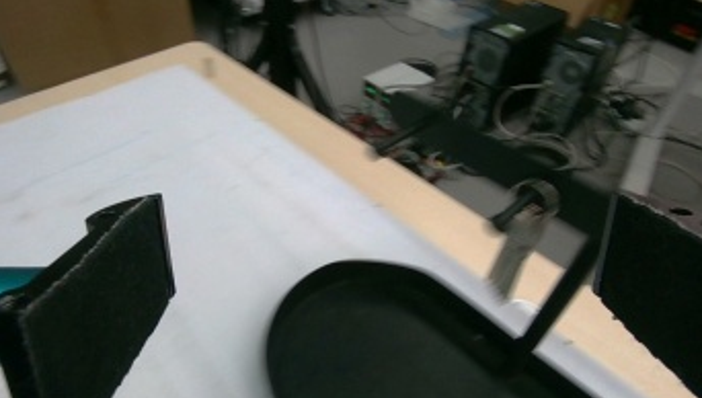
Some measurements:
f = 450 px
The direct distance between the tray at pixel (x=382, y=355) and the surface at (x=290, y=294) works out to 0.082 m.
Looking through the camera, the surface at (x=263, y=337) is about 0.339 m away.
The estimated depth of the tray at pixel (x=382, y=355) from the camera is 0.333 m.
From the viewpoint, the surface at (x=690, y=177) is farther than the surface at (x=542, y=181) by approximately 1.373 m.
